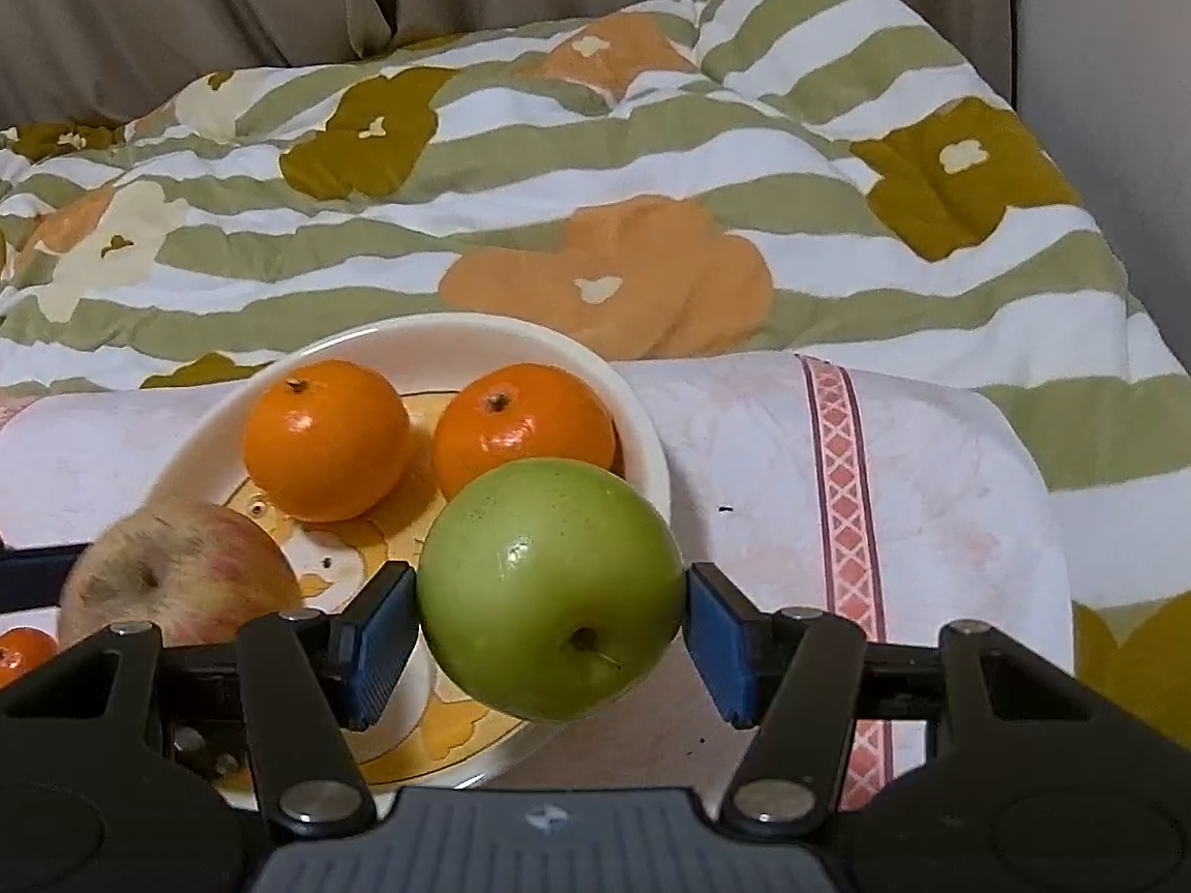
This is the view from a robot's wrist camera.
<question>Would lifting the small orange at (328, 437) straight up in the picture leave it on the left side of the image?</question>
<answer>yes</answer>
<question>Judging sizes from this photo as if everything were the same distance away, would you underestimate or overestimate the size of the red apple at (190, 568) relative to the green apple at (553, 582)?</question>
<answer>underestimate</answer>
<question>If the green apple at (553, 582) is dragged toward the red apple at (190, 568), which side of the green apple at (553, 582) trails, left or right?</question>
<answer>right</answer>
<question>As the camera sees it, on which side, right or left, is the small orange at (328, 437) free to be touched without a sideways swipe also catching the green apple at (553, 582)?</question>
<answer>left</answer>
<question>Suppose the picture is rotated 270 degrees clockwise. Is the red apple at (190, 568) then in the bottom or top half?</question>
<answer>bottom</answer>
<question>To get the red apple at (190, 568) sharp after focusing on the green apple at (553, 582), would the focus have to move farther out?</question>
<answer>yes</answer>
